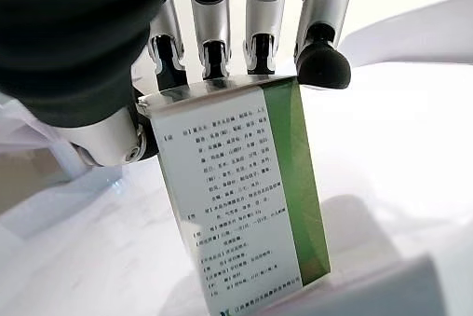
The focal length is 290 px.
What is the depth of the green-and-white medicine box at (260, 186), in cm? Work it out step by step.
Real size ≈ 4.0 cm
Opposite edges: (175, 215), (313, 169)
Apparent size = √((313 - 175)² + (215 - 169)²) = 145 px
Distance from the camera = focal length × real size / apparent size = 290 × 4.0 / 145 = 8.0 cm
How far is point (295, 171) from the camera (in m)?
0.081
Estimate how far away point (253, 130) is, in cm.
7.5
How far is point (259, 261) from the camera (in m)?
0.081
